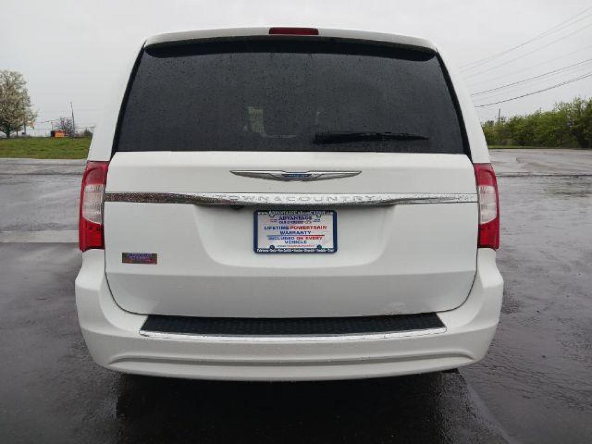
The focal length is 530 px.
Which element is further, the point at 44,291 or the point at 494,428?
the point at 44,291

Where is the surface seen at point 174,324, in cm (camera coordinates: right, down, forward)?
(-53, 45, 233)

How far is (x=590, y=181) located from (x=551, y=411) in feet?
49.4

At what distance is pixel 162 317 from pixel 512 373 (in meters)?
2.24

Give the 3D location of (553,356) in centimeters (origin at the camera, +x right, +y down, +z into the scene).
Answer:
(174, 91, 360)

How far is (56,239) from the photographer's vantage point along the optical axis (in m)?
7.34

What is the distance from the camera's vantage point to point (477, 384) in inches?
126

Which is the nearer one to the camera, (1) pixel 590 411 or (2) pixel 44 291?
(1) pixel 590 411

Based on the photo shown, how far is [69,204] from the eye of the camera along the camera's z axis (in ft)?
35.1

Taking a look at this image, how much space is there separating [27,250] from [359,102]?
224 inches

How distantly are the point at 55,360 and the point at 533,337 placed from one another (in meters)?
3.35

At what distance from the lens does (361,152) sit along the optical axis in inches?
92.5

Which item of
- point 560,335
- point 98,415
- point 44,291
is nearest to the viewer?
point 98,415

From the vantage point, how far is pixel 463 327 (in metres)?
2.39

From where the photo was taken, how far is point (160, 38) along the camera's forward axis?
8.45 feet

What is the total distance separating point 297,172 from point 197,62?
2.53 feet

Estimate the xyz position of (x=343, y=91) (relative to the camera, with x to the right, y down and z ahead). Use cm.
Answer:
(22, -61, 249)

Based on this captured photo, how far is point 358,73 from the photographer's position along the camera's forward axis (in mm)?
2537

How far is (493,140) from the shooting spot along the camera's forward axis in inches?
2739

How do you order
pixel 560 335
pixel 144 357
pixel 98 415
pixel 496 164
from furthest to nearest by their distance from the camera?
1. pixel 496 164
2. pixel 560 335
3. pixel 98 415
4. pixel 144 357

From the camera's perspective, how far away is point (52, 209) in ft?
33.1

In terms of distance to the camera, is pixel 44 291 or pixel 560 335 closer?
pixel 560 335

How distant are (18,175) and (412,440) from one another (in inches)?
700
